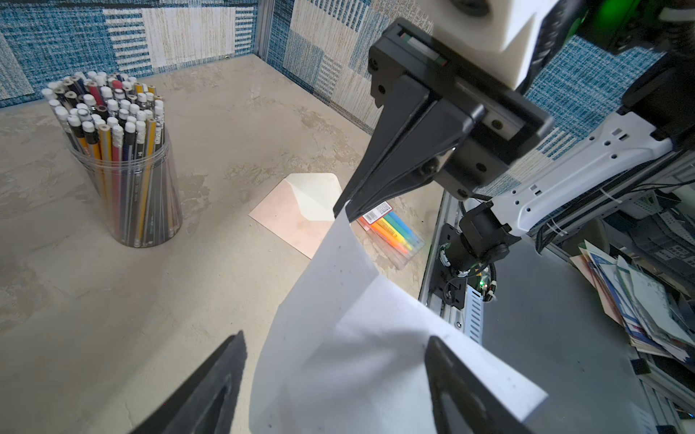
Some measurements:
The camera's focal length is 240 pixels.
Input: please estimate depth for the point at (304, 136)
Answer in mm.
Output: Roughly 610 millimetres.
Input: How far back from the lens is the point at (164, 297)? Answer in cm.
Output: Roughly 30.7 centimetres.
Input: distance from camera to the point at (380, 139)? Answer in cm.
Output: Roughly 13.5 centimetres.
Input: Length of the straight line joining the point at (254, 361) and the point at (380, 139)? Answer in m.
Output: Roughly 0.297 metres.
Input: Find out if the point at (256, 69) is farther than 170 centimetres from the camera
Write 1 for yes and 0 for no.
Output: 0
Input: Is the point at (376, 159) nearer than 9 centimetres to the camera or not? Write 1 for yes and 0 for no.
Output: 0
